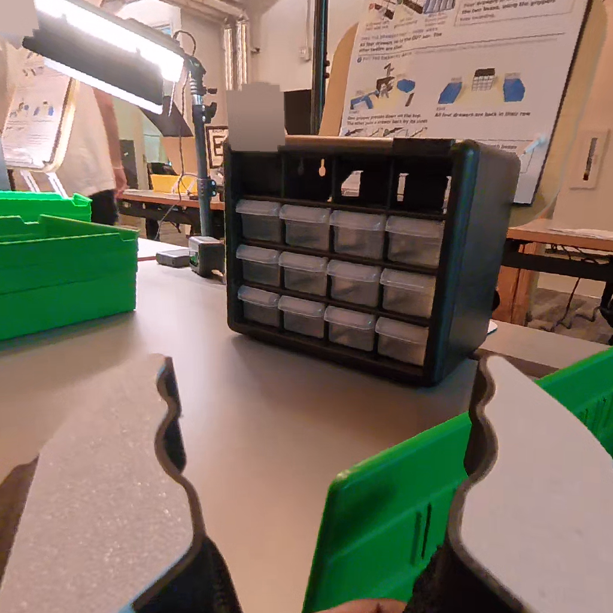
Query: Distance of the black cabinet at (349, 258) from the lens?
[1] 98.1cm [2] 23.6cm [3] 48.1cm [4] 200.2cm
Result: [3] 48.1cm
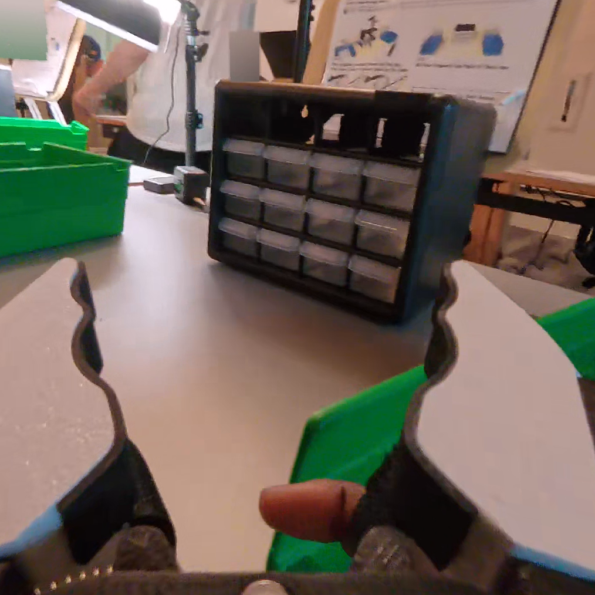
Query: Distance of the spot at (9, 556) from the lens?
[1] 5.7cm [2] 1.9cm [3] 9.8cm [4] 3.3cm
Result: [1] 5.7cm
